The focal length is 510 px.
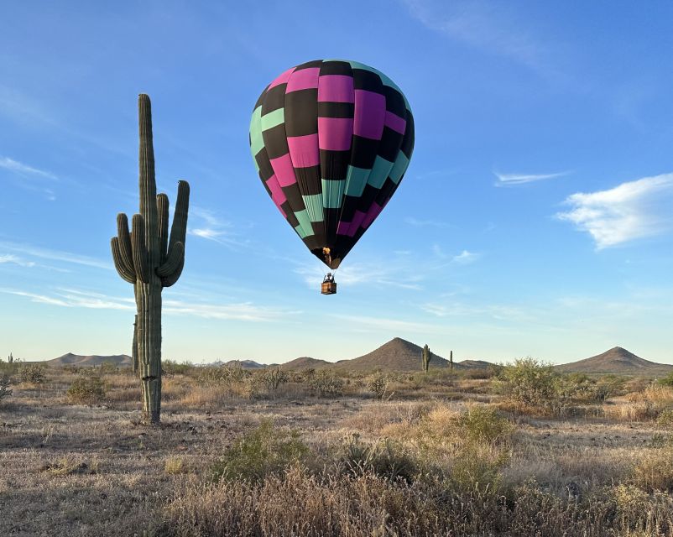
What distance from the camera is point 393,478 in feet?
20.9

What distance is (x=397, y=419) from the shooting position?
559 inches

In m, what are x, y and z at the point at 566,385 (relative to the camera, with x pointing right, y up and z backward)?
(9.21, -4.70, -20.52)

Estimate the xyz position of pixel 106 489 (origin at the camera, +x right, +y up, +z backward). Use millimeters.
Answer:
(-3200, -3083, -7129)

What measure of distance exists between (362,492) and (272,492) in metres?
0.98

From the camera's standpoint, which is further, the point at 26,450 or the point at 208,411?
the point at 208,411

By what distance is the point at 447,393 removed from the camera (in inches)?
932

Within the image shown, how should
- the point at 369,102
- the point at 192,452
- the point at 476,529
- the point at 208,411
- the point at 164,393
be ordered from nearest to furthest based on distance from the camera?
the point at 476,529 < the point at 192,452 < the point at 369,102 < the point at 208,411 < the point at 164,393

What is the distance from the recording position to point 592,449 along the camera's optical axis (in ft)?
33.4

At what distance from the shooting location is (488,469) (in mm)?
5941

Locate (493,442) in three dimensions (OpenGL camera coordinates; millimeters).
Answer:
(3066, -3411, -10016)

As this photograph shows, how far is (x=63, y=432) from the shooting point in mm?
11953

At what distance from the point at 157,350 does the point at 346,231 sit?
6.30 meters

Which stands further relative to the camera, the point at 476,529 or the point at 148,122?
the point at 148,122

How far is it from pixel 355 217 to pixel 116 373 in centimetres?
2684

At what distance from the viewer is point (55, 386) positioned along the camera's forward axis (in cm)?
2428

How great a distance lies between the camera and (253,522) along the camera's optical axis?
17.1 feet

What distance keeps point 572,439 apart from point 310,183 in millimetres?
8884

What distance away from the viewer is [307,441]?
10.3m

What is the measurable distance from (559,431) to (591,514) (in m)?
8.15

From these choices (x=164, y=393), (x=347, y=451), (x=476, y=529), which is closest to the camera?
(x=476, y=529)

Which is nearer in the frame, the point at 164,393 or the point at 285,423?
the point at 285,423

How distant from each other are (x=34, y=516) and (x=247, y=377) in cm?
1864
